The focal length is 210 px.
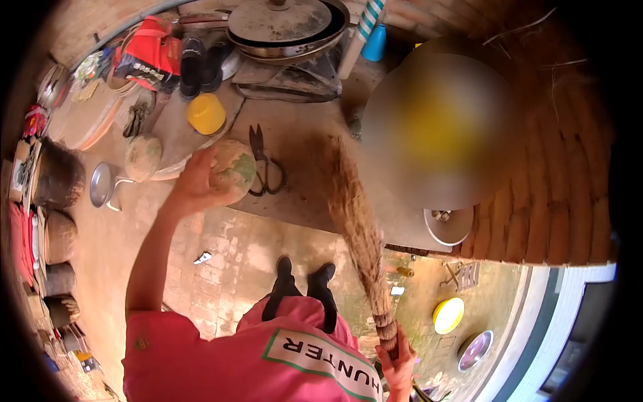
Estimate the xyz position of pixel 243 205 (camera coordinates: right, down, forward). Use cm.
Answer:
(-16.1, 3.3, 47.6)

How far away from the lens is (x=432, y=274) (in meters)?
1.30

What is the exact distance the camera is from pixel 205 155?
35.1 cm

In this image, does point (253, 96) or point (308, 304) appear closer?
point (308, 304)

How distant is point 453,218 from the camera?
457 millimetres

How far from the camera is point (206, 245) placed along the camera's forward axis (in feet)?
4.00

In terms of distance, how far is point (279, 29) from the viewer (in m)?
0.37

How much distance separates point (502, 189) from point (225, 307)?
156.8 centimetres

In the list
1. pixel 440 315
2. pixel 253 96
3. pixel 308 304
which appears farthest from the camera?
pixel 440 315

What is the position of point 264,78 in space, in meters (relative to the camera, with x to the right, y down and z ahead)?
(-0.124, -0.302, 0.477)

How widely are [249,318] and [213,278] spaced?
0.95 m

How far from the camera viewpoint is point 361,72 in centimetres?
57.8

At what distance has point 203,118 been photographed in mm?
426

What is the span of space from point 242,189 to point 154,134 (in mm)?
399

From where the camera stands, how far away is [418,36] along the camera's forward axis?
1.654 feet

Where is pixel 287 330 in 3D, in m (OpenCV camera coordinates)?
(-0.035, 0.210, 0.260)

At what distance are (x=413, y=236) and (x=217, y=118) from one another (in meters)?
0.60

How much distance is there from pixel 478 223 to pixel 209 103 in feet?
2.48

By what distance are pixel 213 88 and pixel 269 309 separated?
2.085ft

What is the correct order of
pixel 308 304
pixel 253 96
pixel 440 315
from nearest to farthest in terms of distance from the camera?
pixel 308 304 → pixel 253 96 → pixel 440 315

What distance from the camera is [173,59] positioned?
0.44m

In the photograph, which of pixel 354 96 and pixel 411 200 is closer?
pixel 411 200
